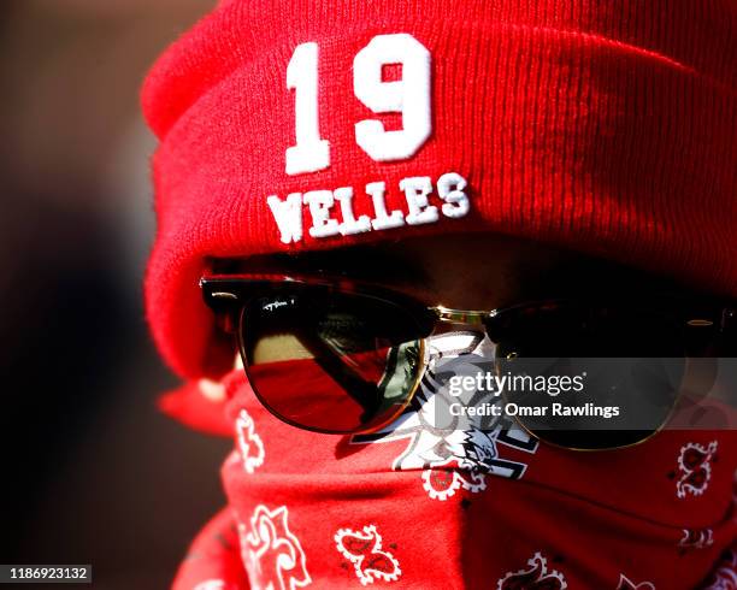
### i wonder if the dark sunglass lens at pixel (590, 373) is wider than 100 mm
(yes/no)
no

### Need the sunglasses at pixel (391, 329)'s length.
135 mm

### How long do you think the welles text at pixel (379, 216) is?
49 mm

